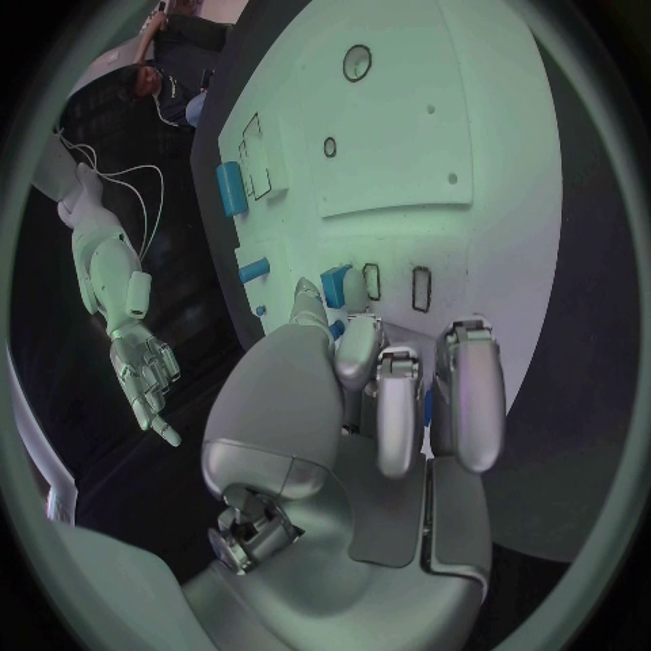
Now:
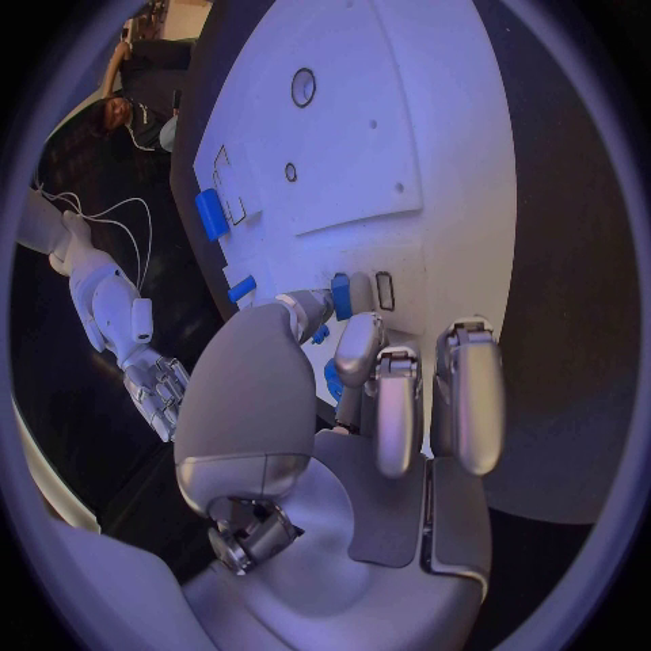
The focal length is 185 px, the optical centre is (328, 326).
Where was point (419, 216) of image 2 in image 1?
[468, 212]
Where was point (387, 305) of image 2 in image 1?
[420, 306]
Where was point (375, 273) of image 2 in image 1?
[412, 267]
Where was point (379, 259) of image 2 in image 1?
[419, 252]
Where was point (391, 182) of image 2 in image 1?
[443, 171]
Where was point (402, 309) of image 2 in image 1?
[437, 312]
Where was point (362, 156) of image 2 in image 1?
[415, 139]
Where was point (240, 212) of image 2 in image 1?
[265, 185]
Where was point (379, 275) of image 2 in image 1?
[416, 271]
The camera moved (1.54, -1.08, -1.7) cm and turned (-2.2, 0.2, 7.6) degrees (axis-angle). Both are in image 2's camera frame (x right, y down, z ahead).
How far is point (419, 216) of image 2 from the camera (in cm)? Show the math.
Match in image 1: (468, 212)
Lens distortion: too large to triangulate
Estimated depth ~ 9.2 cm
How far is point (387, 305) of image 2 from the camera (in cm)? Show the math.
Match in image 1: (420, 306)
Lens distortion: too large to triangulate
Estimated depth ~ 12.8 cm
